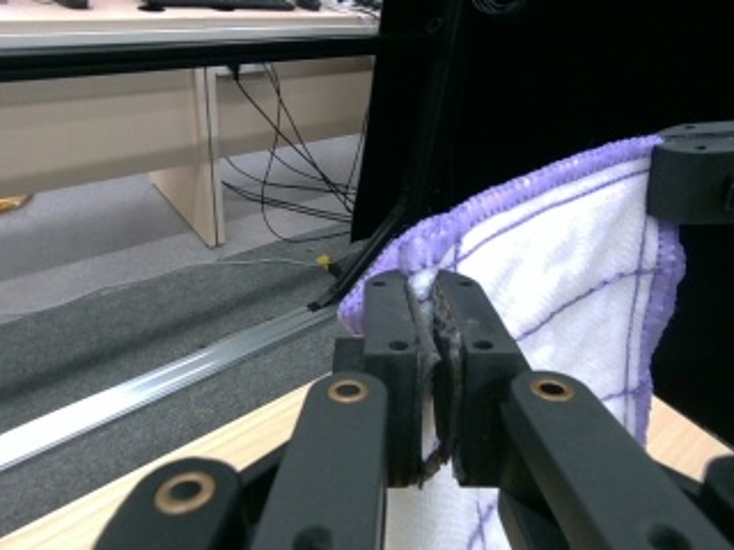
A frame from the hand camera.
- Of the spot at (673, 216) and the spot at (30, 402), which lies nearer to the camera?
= spot at (673, 216)
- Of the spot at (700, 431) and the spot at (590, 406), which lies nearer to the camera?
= spot at (590, 406)
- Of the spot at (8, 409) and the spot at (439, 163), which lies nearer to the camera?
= spot at (8, 409)
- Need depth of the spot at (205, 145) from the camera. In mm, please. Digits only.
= 1497
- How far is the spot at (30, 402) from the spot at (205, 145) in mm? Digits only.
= 815
